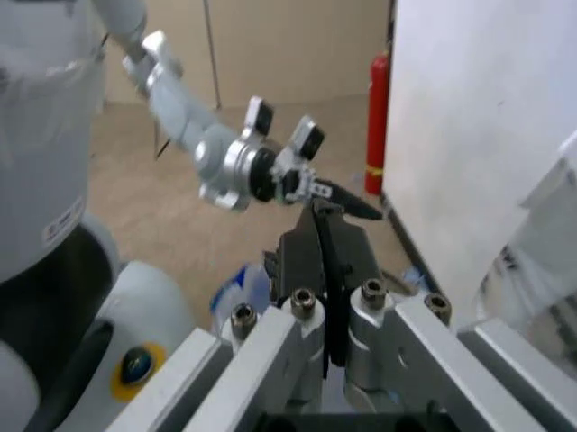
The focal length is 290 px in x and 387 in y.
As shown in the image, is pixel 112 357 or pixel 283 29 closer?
pixel 112 357

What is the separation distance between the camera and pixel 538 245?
42.2cm

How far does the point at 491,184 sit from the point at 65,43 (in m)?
0.694

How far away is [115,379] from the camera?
1.466 feet

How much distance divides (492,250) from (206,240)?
914 millimetres

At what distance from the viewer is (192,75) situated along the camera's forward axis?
2370 millimetres

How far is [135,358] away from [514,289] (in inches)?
23.52

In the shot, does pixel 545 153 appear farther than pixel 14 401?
Yes

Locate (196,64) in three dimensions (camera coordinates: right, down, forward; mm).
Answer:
(-723, -929, 2334)

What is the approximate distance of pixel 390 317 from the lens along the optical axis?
8.0 cm

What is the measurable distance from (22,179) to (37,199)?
27 millimetres

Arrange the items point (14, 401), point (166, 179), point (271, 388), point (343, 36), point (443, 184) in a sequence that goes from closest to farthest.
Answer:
point (271, 388) → point (14, 401) → point (443, 184) → point (166, 179) → point (343, 36)

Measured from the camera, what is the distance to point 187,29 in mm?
2219

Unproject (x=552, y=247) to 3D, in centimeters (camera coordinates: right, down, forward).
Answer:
(37.1, 3.1, 40.7)

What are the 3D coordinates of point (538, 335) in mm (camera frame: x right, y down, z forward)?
(388, 135, 448)

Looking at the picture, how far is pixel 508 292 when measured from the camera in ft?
1.526

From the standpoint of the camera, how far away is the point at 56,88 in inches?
10.79

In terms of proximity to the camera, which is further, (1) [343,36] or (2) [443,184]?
(1) [343,36]

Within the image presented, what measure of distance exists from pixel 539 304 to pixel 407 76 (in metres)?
0.648

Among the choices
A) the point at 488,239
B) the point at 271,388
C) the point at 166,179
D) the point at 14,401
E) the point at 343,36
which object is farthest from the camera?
the point at 343,36

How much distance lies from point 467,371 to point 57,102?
1.177 feet

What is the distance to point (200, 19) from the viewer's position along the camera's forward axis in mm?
2183

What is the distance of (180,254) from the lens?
109.4 cm
